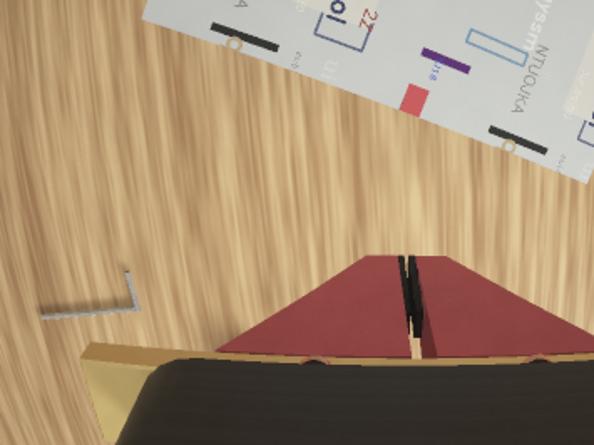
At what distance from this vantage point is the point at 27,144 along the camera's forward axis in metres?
0.273

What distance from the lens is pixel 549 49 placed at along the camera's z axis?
8.80 inches

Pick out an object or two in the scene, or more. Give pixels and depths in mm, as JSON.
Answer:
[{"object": "hex key", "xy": [106, 310], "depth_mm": 297}]

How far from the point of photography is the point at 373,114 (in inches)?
10.30

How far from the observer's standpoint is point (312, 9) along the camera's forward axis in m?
0.224

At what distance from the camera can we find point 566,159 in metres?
0.239
